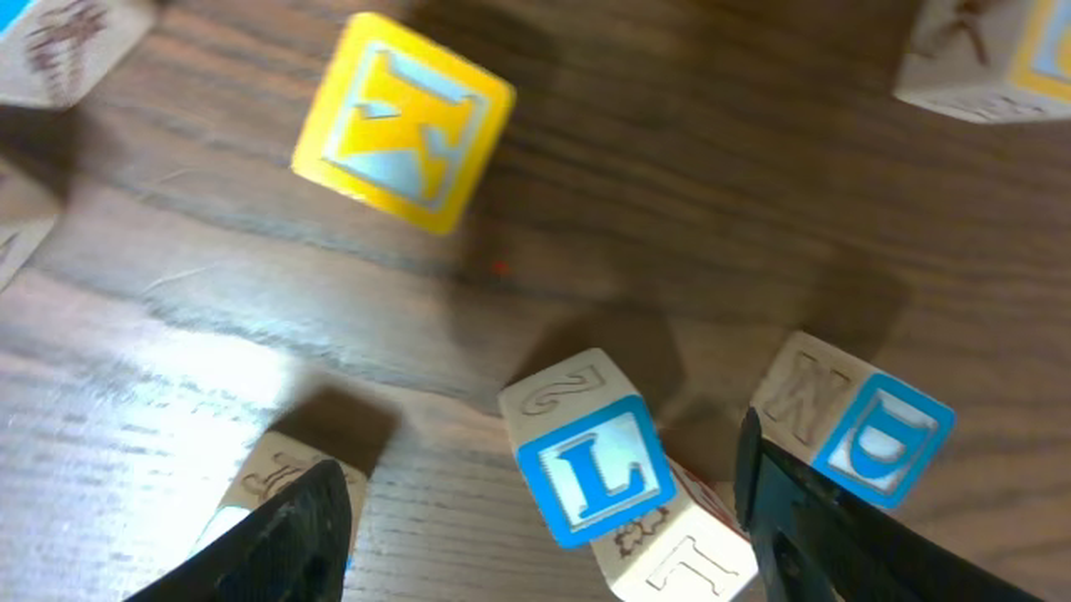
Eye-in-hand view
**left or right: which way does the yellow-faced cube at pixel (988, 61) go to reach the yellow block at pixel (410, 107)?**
Left

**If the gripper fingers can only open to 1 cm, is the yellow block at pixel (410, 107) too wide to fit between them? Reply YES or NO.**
YES

